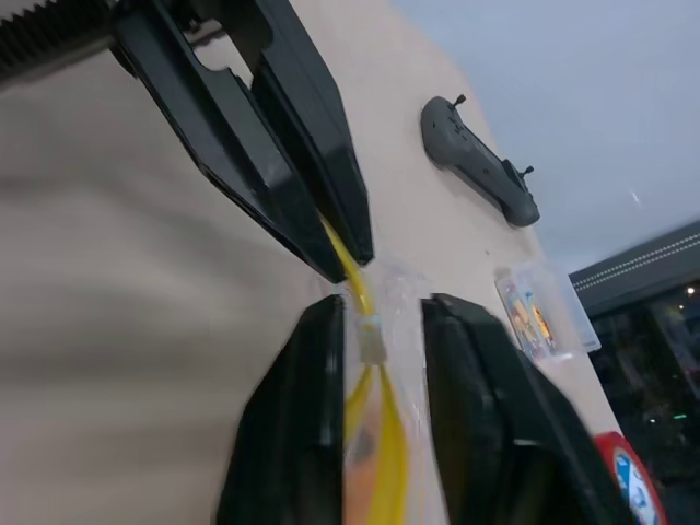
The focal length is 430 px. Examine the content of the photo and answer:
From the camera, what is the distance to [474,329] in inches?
2.95

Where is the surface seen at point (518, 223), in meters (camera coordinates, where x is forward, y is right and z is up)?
(0.546, 0.222, 0.049)

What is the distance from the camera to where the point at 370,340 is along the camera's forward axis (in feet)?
0.324

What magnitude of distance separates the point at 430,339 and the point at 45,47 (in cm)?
10.4

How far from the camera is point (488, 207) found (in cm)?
54.4

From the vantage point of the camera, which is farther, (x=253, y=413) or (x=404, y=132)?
(x=404, y=132)

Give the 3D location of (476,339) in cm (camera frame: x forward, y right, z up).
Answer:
(7.3, 2.2, -1.3)

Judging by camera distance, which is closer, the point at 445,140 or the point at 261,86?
the point at 261,86

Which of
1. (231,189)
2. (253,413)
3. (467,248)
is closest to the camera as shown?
(253,413)

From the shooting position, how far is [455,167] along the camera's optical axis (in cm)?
47.2

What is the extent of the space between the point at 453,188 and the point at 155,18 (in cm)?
42.2

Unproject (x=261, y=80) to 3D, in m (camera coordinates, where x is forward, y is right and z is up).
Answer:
(0.096, -0.019, 0.041)

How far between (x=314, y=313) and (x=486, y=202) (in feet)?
1.658

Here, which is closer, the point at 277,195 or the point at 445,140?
the point at 277,195

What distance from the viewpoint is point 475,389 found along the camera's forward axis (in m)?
0.065

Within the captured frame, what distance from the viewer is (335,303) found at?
87mm

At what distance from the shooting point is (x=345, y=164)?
99 millimetres

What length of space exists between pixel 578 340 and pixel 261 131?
20.27 inches

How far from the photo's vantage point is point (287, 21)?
0.097 meters

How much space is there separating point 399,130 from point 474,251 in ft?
0.484

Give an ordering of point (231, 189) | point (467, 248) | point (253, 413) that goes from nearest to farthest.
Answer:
point (253, 413) → point (231, 189) → point (467, 248)

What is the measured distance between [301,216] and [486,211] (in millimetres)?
474

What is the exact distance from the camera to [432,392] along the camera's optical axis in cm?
8.5
